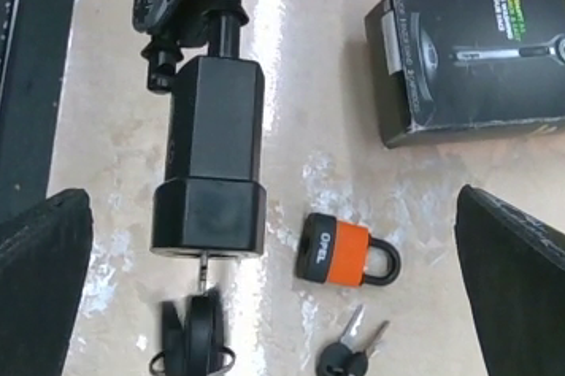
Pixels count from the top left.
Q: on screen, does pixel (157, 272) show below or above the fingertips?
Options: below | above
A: below
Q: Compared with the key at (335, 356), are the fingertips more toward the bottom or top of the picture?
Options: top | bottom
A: top
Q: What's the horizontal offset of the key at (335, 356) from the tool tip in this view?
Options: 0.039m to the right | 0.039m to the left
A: 0.039m to the right
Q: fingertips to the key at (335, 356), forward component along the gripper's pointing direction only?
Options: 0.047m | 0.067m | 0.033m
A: 0.067m
